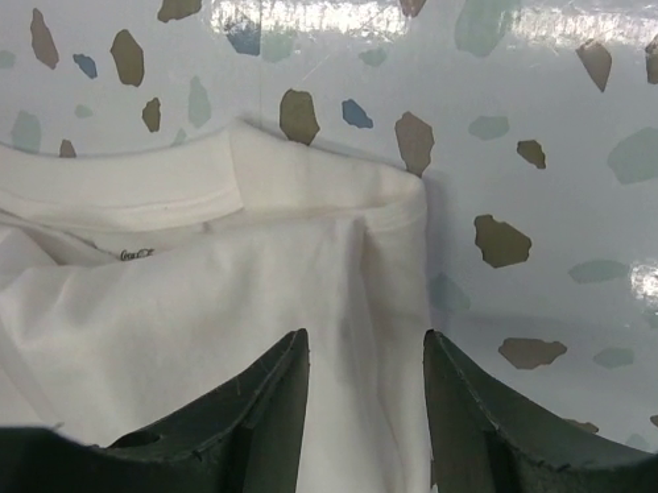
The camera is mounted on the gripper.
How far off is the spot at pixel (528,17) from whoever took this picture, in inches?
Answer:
around 5.6 in
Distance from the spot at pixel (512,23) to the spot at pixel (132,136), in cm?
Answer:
around 14.2 cm
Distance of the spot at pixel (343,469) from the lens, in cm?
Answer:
around 18.6 cm
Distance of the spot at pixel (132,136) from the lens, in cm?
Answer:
around 20.7 cm
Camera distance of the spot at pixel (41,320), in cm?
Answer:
around 17.6 cm
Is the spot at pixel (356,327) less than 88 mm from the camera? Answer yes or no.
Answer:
no
